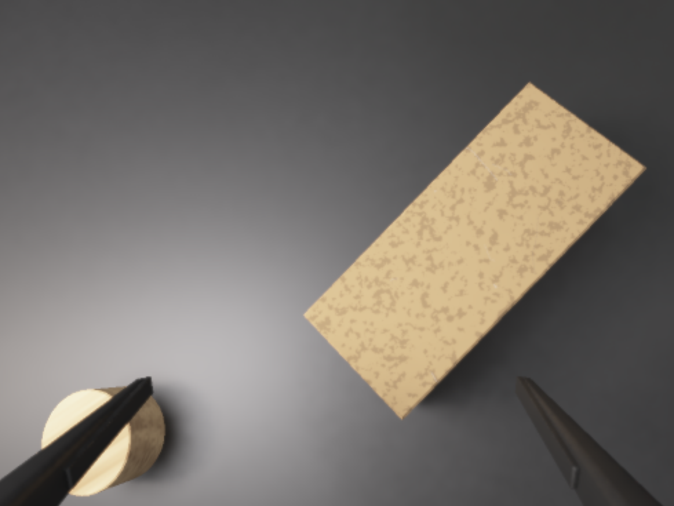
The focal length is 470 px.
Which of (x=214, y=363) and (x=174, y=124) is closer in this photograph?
(x=214, y=363)

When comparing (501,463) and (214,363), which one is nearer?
(501,463)

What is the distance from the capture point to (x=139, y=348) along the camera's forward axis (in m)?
0.234

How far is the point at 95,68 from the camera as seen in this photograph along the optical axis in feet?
0.912

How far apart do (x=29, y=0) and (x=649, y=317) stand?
37.8 centimetres

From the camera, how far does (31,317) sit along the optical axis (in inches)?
9.95

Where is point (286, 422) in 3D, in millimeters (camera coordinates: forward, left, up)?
(208, 22, -76)

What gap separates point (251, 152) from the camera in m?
0.242

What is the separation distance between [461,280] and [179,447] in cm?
15.2

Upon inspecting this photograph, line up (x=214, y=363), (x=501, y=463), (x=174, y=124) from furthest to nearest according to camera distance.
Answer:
1. (x=174, y=124)
2. (x=214, y=363)
3. (x=501, y=463)

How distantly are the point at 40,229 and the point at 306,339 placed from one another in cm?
16.1

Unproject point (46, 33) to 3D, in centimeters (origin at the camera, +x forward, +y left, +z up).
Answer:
(29.3, 17.0, 12.8)

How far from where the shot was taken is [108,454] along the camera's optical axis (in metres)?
0.199

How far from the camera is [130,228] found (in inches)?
9.83

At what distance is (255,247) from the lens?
0.754ft

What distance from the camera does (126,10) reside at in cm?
28.2

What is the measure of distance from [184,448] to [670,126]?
259 mm
